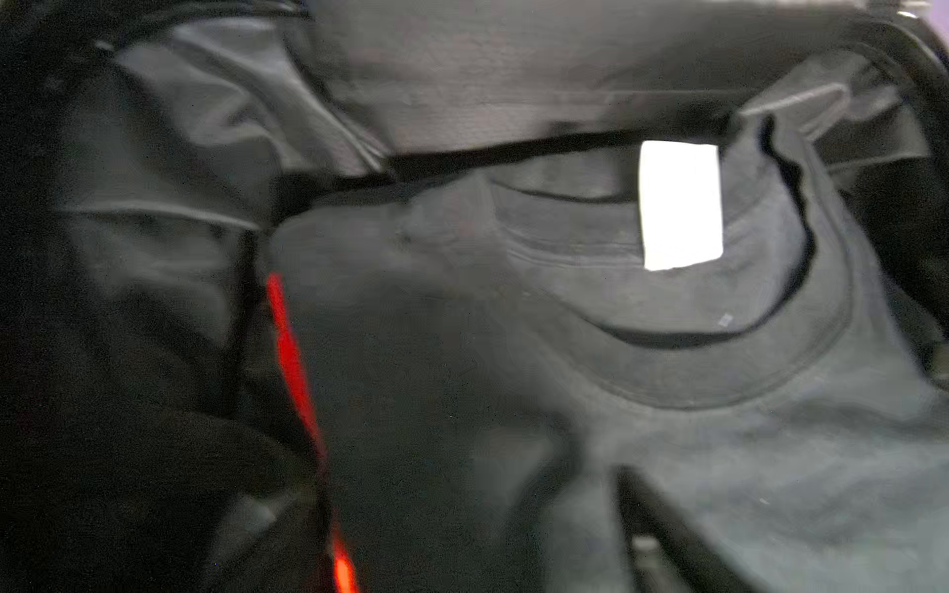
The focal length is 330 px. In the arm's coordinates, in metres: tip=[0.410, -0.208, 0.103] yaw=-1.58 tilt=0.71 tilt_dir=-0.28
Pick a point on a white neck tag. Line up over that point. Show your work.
White neck tag: at (680, 184)
Spot straight below the gripper: (466, 481)
Gap right in the image ≈ 0.085 m
Gap up in the image ≈ 0.099 m
Image right, in the arm's axes = (cos(yaw), sin(yaw)) = (cos(-1.58), sin(-1.58)) = (-0.009, -1.000)
Image up, in the arm's axes = (-sin(yaw), cos(yaw)) = (1.000, -0.009)
Move = gap right × image right + gap up × image up = 0.085 × (-0.009, -1.000) + 0.099 × (1.000, -0.009) = (0.098, -0.086) m
Goal = tip + move = (0.410, -0.208) + (0.098, -0.086) = (0.508, -0.294) m
Distance to move = √(0.098² + (-0.086)²) = 0.130 m
Already lined up (within 0.02 m)? 0.130 ≥ 0.02, so no
